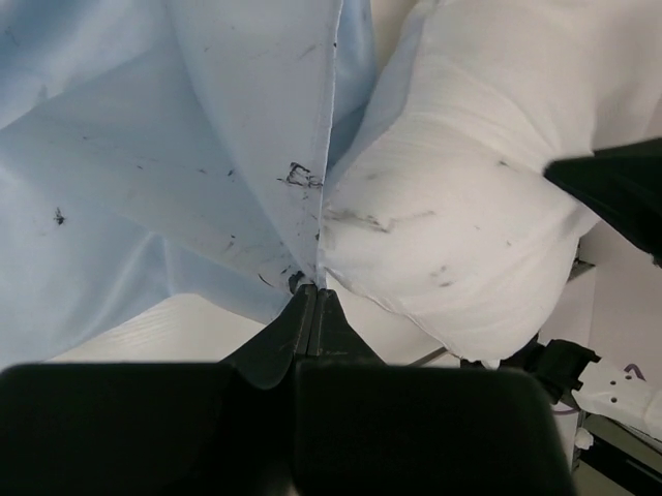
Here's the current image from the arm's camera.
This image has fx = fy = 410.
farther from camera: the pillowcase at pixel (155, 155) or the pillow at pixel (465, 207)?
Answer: pillowcase
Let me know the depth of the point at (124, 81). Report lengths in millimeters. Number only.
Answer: 296
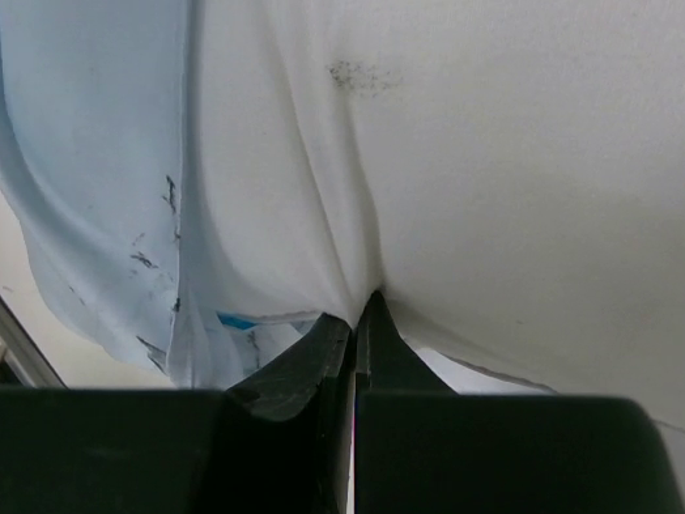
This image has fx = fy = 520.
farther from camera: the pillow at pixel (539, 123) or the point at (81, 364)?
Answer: point at (81, 364)
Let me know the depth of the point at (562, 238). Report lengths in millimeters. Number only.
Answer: 124
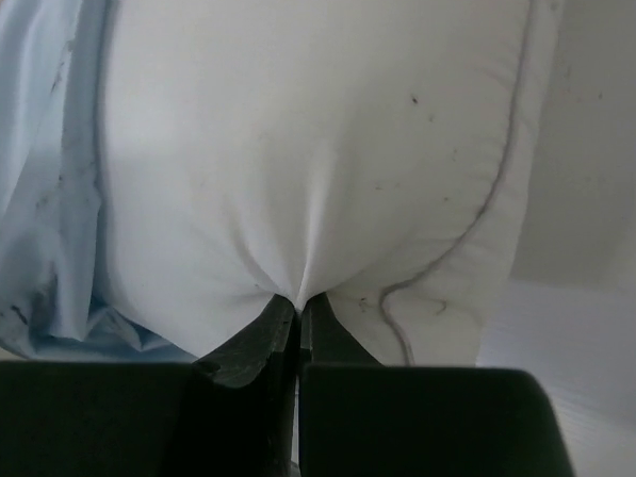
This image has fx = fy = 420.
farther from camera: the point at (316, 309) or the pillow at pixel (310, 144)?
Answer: pillow at pixel (310, 144)
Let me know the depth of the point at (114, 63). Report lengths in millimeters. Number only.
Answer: 210
